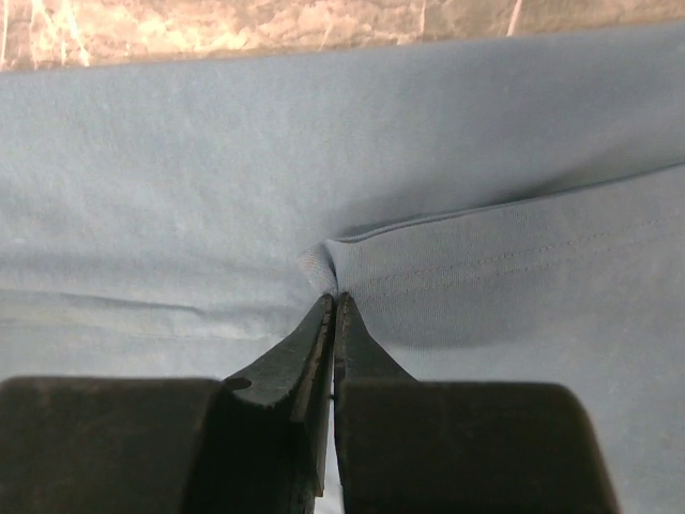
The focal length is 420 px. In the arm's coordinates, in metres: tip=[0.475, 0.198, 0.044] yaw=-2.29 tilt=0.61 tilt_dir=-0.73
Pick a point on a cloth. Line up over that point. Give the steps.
Cloth: pixel (167, 190)
Where the gripper would land: (337, 292)
Error right in the image ≈ -0.063 m
Error up in the image ≈ 0.039 m
Image right, in the arm's axes = (cos(yaw), sin(yaw)) = (cos(-2.29), sin(-2.29)) = (-0.659, -0.752)
Image up, in the arm's axes = (-sin(yaw), cos(yaw)) = (0.752, -0.659)
Move = error right × image right + error up × image up = -0.063 × (-0.659, -0.752) + 0.039 × (0.752, -0.659) = (0.071, 0.022) m
Goal = tip + move = (0.475, 0.198) + (0.071, 0.022) = (0.546, 0.220) m
Length of the move = √(0.071² + 0.022²) = 0.074 m
Already lined up (within 0.02 m)? 0.074 ≥ 0.02, so no
